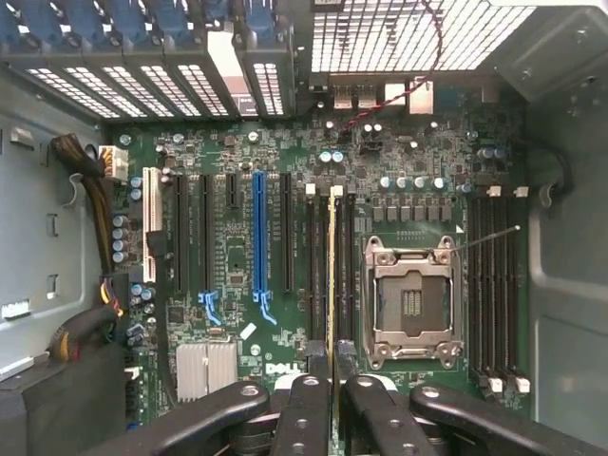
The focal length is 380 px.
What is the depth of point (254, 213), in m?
0.282
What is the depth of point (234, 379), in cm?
28.4
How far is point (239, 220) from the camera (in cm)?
29.2
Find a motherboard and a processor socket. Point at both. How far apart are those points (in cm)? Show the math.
Motherboard: pixel (313, 228), depth ~ 28.7 cm
Processor socket: pixel (412, 294), depth ~ 28.8 cm
Difference across the image ~ 9.1 cm
Depth difference = 28.8 - 28.7 = 0.1 cm
Total distance = sqrt(difference across the image**2 + depth difference**2) = sqrt(9.1**2 + 0.1**2) = 9.1 cm
